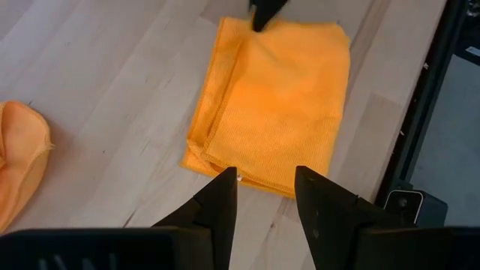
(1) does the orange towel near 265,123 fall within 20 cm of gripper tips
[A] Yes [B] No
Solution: A
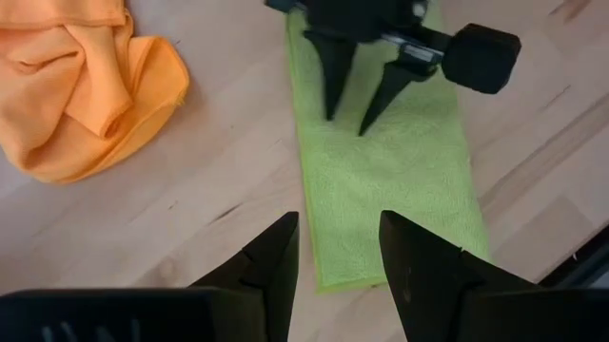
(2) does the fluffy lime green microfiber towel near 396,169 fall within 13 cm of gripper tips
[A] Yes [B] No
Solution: B
